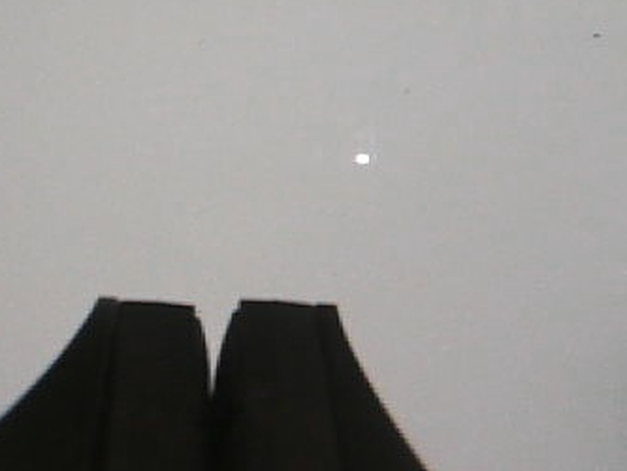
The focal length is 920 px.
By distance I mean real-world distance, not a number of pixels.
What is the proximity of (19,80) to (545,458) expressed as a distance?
457 millimetres

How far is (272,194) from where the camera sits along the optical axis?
572 mm

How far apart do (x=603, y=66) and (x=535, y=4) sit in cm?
10.0

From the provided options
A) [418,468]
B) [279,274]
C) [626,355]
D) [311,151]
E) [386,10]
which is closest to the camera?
[418,468]

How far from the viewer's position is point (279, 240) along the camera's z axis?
1.773ft

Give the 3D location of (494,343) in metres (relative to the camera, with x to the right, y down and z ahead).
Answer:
(0.090, 0.053, 0.482)

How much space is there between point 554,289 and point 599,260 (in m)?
0.036

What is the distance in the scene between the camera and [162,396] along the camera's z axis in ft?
0.302

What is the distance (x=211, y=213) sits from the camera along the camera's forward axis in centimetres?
55.7

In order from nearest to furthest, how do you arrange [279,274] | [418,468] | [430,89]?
[418,468]
[279,274]
[430,89]

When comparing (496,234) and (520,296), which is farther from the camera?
(496,234)

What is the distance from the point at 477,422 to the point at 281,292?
12.3 cm

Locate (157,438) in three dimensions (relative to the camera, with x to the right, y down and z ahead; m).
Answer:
(-0.014, 0.019, 0.086)

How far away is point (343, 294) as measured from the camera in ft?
1.663

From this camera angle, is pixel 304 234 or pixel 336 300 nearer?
pixel 336 300

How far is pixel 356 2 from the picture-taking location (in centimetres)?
76.1

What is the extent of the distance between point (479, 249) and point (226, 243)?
0.143 metres

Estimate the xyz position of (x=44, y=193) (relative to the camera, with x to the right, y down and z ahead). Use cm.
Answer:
(-17.0, -2.6, 57.2)

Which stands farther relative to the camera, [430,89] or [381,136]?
[430,89]

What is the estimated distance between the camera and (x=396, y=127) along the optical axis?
0.627 m

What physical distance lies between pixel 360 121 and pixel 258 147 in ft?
0.243

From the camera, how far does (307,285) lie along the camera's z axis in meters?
0.513

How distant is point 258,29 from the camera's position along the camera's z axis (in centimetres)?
73.1
